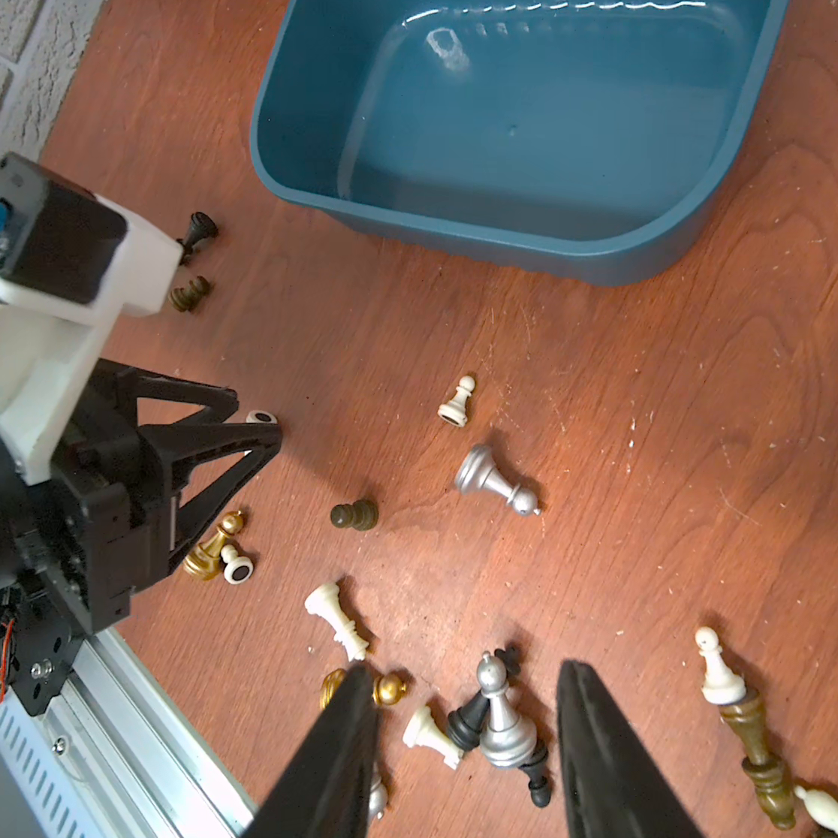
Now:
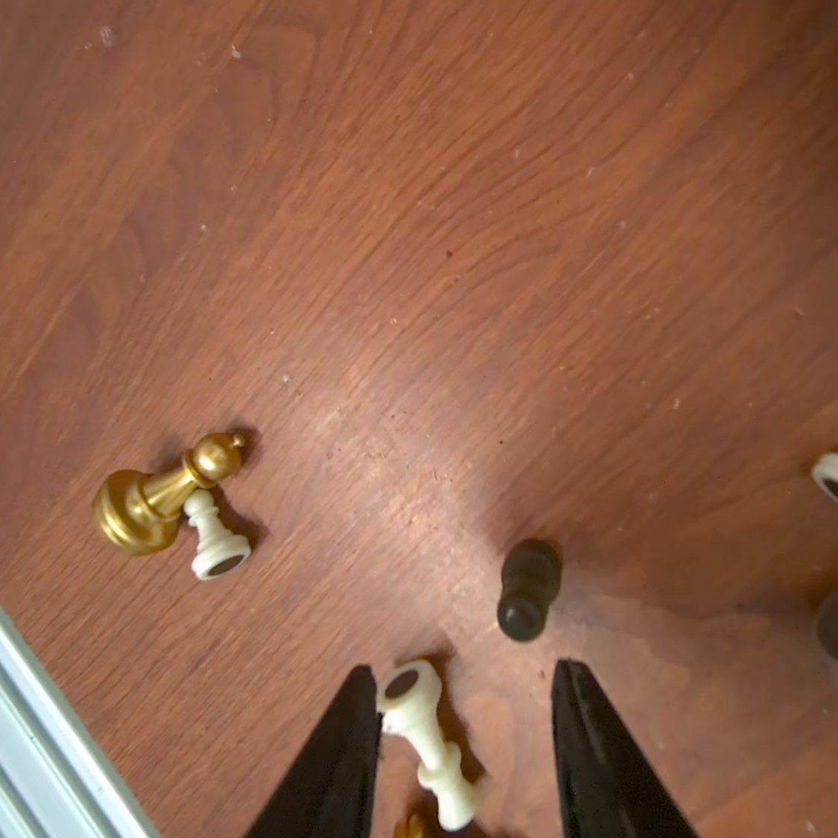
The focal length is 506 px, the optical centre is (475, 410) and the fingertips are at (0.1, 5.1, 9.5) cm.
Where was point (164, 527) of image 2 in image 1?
[215, 564]
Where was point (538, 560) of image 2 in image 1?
[361, 504]
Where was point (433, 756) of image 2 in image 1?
[339, 624]
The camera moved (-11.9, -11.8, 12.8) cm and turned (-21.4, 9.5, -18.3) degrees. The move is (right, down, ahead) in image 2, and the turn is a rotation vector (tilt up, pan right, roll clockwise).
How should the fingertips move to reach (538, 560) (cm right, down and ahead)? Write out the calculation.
Same point in image 1: (361, 504)
Lens distortion: small
Corrected for the turn = (361, 504) rotated by (21.4, -9.5, 18.3) degrees = (272, 257)
Shift in y = 257 − 560 = -303 px
Pixels from centre = 257 − 410 = -153 px
Depth = (focal length × move down − pixels from centre × move ahead) / shift = (506 × (-11.8) − (-153) × 12.8) / (-303) = (-5970.8 − (-1958.4)) / (-303) = -4012.4 / (-303) = 13.2 cm
Right of the camera ≈ 1.7 cm
Down from the camera ≈ 3.6 cm
From the fingertips = (right, down, depth) − fingertips = (1.7, 3.6, 13.2) − (0.1, 5.1, 9.5) = (1.6, -1.5, 3.7) cm
Between the fingers? no
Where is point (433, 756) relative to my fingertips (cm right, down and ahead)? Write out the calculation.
Same point in image 1: (339, 624)
Lens distortion: small
Corrected for the turn = (339, 624) rotated by (21.4, -9.5, 18.3) degrees = (225, 368)
Shift in y = 368 − 756 = -388 px
Pixels from centre = 368 − 410 = -42 px
Depth = (focal length × move down − pixels from centre × move ahead) / shift = (506 × (-11.8) − (-42) × 12.8) / (-388) = (-5970.8 − (-537.6)) / (-388) = -5433.2 / (-388) = 14.0 cm
Right of the camera ≈ -1.1 cm
Down from the camera ≈ 8.9 cm
From the fingertips = (right, down, depth) − fingertips = (-1.1, 8.9, 14.0) − (0.1, 5.1, 9.5) = (-1.2, 3.8, 4.5) cm
Between the fingers? no
